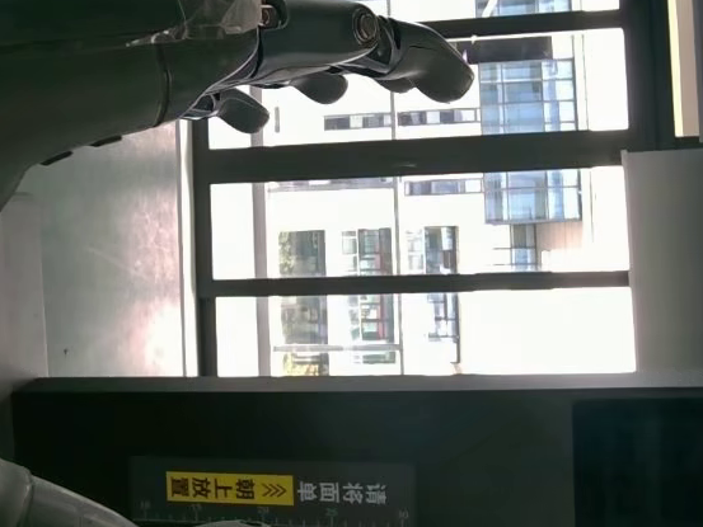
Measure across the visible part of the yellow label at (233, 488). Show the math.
True size ≈ 8.6 cm
Edges: (165, 486), (293, 490)
Size in the image = √((293 − 165)² + (490 − 486)²) = 128 px
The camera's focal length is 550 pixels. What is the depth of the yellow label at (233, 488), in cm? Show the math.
Distance = focal length × true size / size in the image = 550 × 8.6 / 128 = 37.0 cm
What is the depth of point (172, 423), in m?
0.363
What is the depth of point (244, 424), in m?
0.356
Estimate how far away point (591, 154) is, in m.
1.795
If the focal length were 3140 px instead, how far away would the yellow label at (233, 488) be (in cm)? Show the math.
Distance = focal length × true size / size in the image = 3140 × 8.6 / 128 = 211.0 cm
